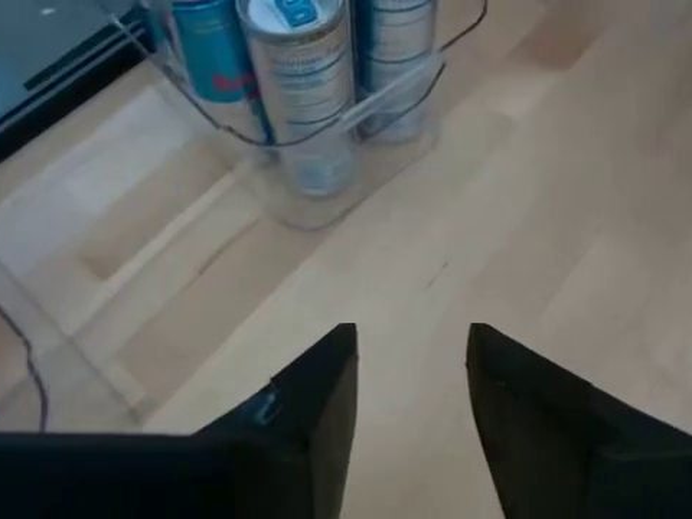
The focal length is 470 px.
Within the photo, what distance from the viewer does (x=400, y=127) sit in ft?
1.106

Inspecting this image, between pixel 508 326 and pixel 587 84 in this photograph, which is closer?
pixel 508 326

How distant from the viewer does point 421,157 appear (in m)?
0.350

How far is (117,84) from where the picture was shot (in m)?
0.396

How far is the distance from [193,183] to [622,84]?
0.349m

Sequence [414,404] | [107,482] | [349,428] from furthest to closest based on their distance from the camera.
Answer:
[414,404]
[349,428]
[107,482]

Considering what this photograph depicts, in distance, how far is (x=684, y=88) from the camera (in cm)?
36.8

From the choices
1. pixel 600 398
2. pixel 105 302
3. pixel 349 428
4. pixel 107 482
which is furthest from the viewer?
pixel 105 302

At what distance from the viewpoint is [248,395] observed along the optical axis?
0.927ft

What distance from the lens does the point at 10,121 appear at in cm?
36.7

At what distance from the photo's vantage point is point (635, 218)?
321 millimetres

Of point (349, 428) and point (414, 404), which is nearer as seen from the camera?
point (349, 428)

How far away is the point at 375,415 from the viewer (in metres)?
0.274

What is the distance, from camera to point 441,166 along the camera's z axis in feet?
1.138

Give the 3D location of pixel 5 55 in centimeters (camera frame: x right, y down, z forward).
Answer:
(-28.9, -17.3, 39.8)

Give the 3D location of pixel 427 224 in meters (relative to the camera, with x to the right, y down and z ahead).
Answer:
(0.057, -0.025, 0.327)

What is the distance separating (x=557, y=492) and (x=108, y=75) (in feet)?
1.466

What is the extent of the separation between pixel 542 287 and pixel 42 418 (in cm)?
32.2

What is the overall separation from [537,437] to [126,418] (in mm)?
275

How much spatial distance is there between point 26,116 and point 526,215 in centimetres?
39.0

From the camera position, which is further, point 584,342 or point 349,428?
point 584,342

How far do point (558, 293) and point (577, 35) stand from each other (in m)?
0.245

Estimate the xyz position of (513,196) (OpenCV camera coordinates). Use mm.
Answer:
(121, -45, 333)
